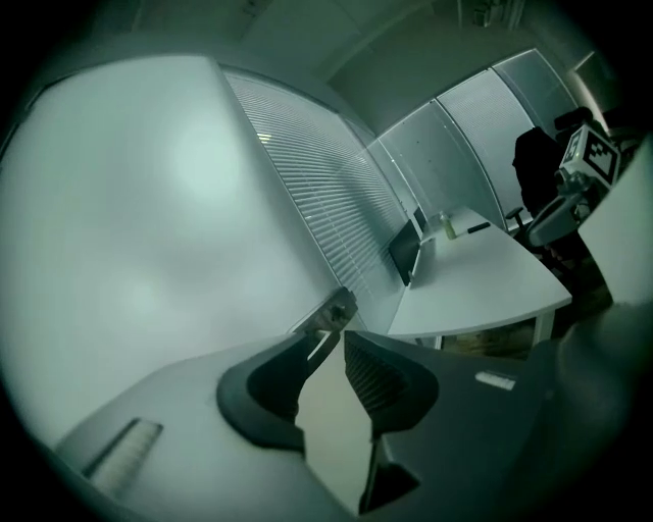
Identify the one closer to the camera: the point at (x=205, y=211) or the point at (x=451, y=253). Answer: The point at (x=205, y=211)
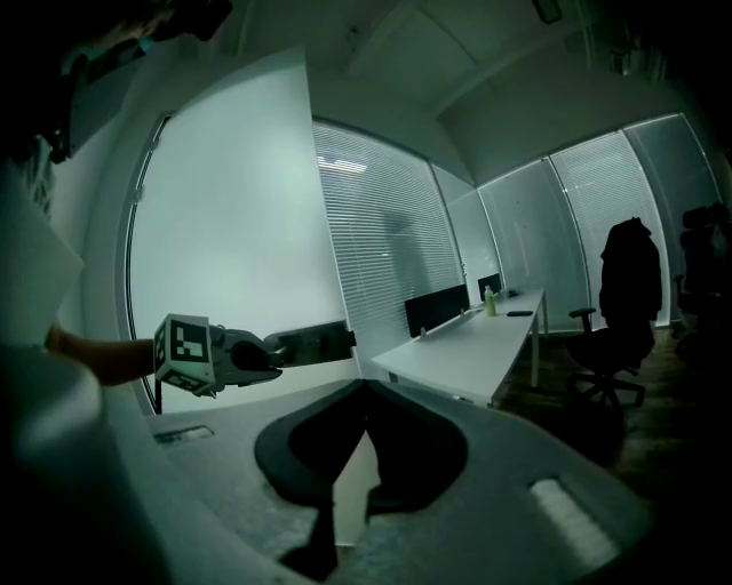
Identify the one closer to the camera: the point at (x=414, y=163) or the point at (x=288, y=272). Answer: The point at (x=288, y=272)
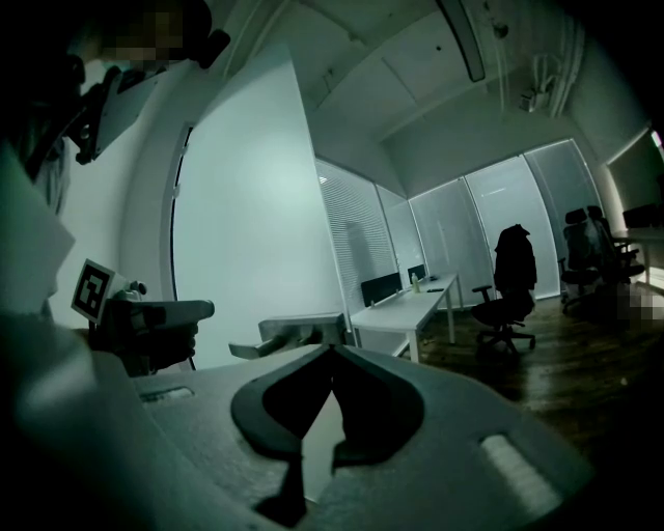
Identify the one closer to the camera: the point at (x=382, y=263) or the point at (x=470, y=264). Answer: The point at (x=382, y=263)
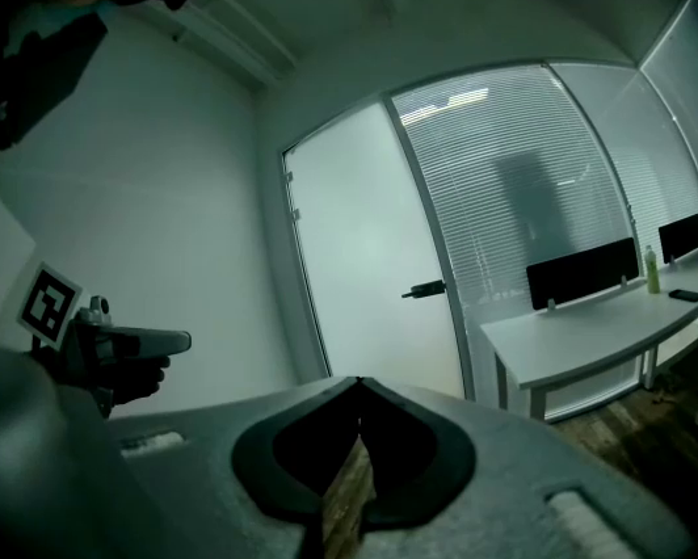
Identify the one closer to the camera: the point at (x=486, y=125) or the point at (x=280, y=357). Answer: The point at (x=486, y=125)
